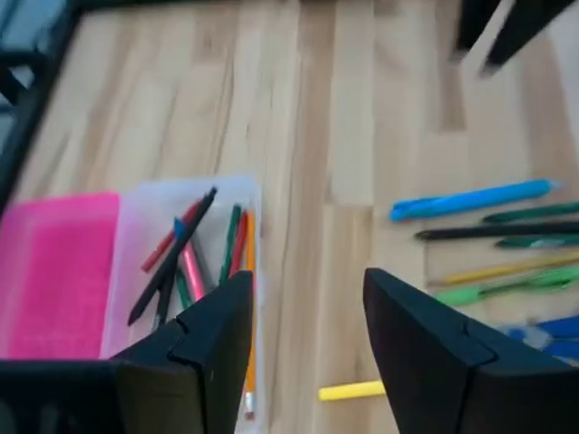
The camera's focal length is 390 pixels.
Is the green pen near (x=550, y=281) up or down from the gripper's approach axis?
The gripper should go down.
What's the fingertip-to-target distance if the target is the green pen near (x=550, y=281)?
It's 28.2 cm.
